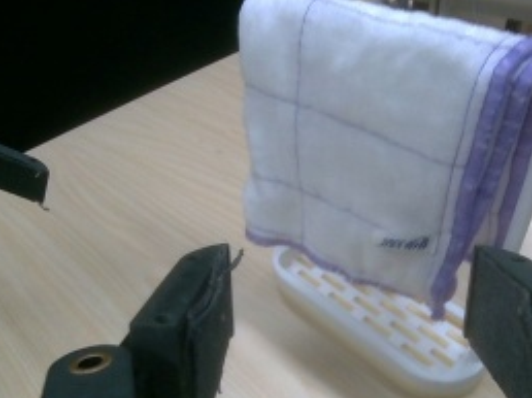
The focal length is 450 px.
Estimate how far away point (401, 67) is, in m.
0.170
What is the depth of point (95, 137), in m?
0.518
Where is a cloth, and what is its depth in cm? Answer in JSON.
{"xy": [392, 114], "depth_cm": 17.9}
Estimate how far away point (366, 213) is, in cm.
20.8
